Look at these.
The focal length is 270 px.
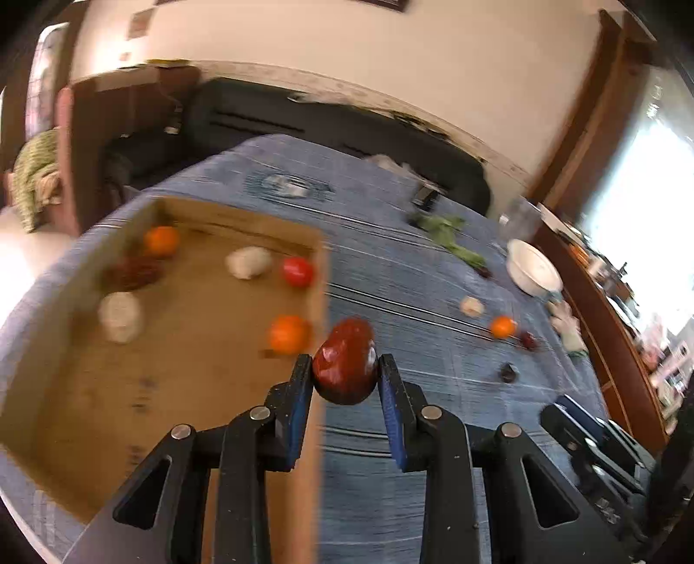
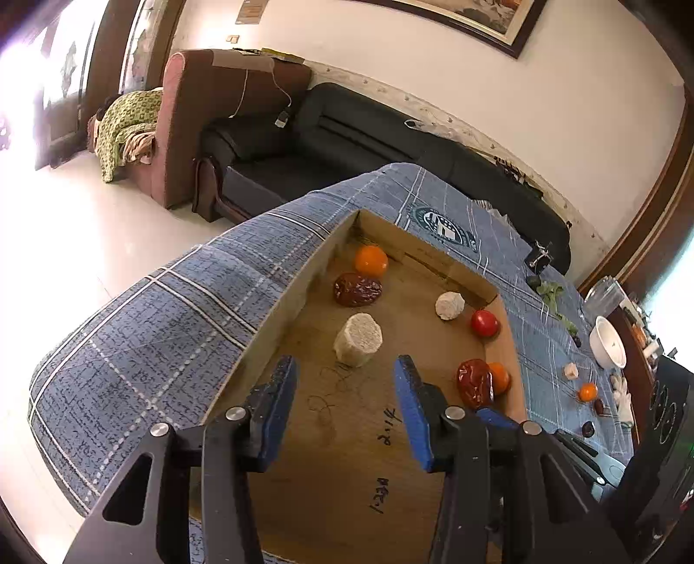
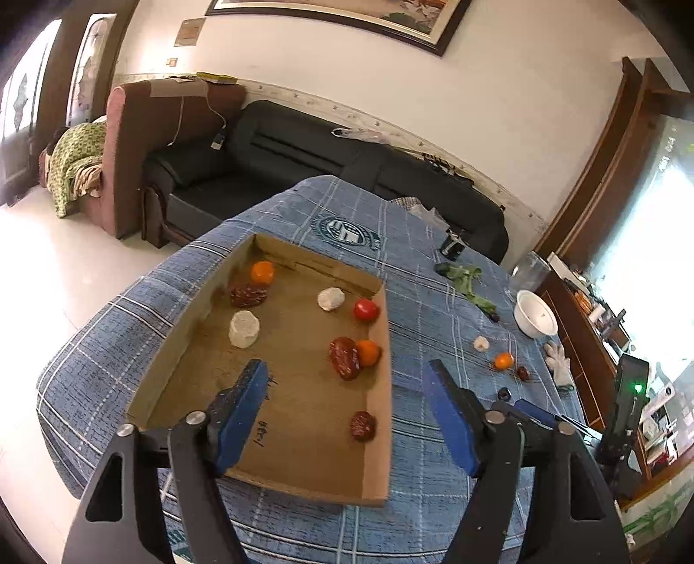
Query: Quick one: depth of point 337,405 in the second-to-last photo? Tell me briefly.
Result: About 15.7 centimeters from the camera.
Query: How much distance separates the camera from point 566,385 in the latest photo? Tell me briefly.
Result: Roughly 43.0 centimeters from the viewpoint.
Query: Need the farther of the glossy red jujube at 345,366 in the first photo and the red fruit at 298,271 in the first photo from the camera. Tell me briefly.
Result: That's the red fruit.
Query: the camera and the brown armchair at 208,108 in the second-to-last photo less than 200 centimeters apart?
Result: Yes.
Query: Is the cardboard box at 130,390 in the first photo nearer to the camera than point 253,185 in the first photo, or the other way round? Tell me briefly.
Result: The nearer one is the cardboard box at 130,390 in the first photo.
